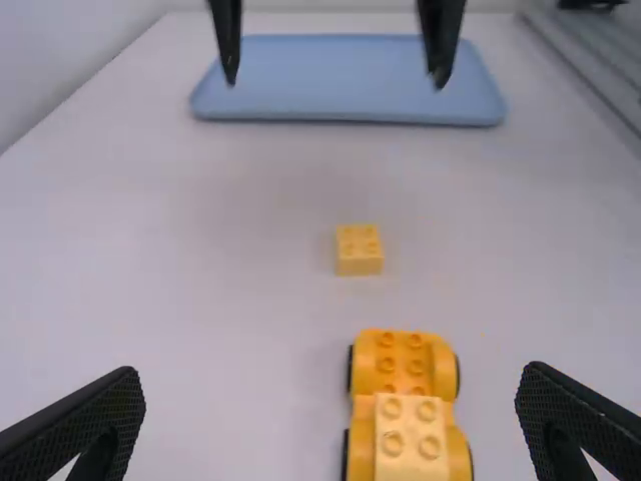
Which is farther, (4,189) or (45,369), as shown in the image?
(4,189)

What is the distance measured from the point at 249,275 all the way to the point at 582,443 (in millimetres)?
247

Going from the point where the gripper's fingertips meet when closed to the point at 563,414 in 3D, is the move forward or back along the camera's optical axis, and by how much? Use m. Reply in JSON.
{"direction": "back", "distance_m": 0.018}

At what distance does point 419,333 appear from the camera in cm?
23.6

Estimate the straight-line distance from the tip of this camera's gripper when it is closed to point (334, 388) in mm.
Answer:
146

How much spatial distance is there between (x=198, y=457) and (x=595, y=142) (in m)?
0.477

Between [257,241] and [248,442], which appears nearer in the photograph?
[248,442]

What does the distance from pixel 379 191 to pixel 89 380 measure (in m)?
0.266

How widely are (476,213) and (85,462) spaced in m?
0.324

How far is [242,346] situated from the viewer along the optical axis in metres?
0.252

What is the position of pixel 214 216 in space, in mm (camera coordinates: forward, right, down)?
(341, -100, -24)

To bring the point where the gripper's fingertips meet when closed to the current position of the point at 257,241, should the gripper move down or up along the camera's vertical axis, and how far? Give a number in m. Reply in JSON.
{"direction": "up", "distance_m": 0.037}

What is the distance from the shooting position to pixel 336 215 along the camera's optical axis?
0.340 meters

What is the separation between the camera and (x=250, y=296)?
0.919ft

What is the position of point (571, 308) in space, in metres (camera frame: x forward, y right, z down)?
(0.271, 0.169, 0.045)

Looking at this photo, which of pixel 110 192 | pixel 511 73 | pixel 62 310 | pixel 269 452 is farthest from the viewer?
pixel 511 73

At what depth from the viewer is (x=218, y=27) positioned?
0.166 m

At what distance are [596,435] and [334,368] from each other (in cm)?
18.3

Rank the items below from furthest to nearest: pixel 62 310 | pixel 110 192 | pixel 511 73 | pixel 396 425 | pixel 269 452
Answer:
pixel 511 73
pixel 110 192
pixel 62 310
pixel 269 452
pixel 396 425

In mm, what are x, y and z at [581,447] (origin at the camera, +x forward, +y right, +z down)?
(74, 48, 39)

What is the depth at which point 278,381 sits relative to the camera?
235 mm

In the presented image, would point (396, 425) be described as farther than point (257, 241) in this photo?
No

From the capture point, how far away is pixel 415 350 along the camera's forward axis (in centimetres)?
22.7

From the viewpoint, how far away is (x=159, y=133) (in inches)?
17.41

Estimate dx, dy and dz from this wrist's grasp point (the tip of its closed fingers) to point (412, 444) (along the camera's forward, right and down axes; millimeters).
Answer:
(79, 37, 55)

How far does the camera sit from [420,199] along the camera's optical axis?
35.5 cm

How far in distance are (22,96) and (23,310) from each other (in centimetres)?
32.7
